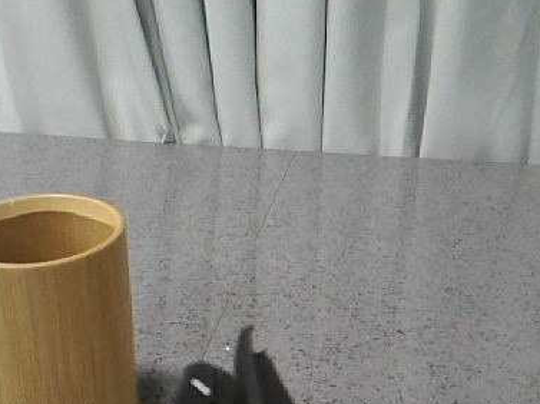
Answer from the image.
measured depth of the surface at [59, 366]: 12.3 inches
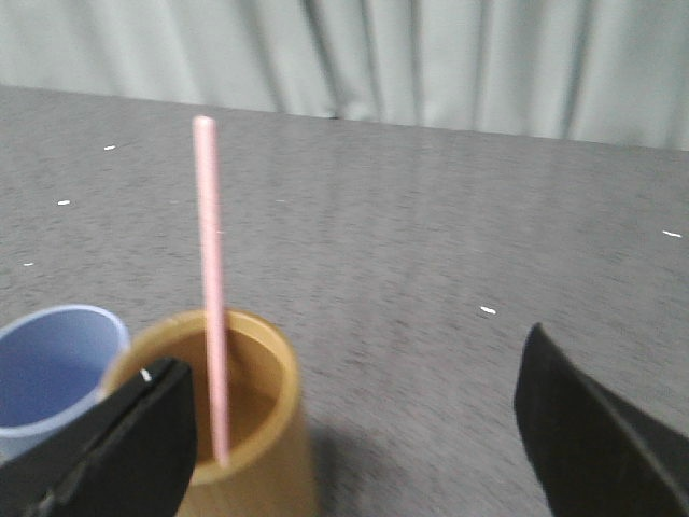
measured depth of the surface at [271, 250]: 19.5 inches
